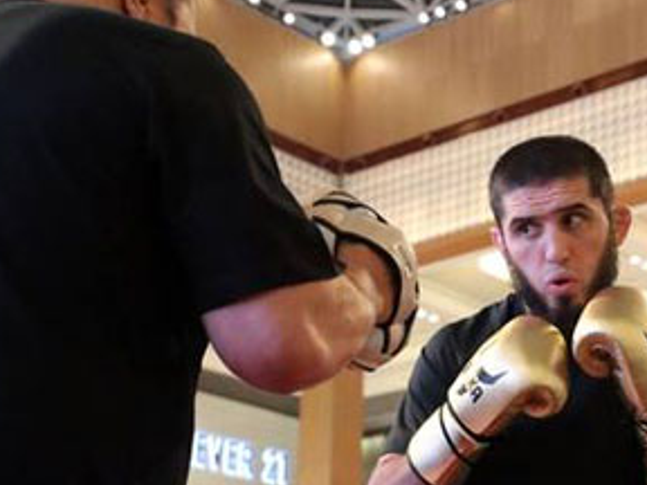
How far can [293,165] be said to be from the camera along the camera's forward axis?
21005 mm

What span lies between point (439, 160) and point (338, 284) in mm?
19044

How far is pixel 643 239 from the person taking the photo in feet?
74.5

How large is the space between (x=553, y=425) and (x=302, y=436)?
63.9 ft

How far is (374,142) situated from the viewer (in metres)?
21.3

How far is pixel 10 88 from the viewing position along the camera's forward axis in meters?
1.48

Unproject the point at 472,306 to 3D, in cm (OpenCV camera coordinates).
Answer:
(250, 107, 2516)

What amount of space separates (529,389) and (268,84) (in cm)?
1895

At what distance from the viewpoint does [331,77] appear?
2202 cm

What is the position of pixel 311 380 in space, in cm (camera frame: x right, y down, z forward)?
(-1, 14, 151)

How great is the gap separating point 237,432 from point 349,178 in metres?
9.10

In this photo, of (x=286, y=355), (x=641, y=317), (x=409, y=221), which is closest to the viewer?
(x=286, y=355)

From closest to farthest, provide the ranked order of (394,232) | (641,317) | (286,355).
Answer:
(286,355)
(394,232)
(641,317)

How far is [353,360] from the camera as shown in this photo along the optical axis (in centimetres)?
175

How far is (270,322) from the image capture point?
4.79 ft

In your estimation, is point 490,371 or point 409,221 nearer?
point 490,371

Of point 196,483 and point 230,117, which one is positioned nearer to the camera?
point 230,117

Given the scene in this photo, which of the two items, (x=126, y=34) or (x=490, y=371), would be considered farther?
(x=490, y=371)

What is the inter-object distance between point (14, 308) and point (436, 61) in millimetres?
19870

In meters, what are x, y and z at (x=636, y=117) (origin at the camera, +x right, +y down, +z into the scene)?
(3.86, -1.53, 18.58)

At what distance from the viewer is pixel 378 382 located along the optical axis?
94.1 ft

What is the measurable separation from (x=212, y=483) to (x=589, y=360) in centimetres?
2633

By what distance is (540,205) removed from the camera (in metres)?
2.70
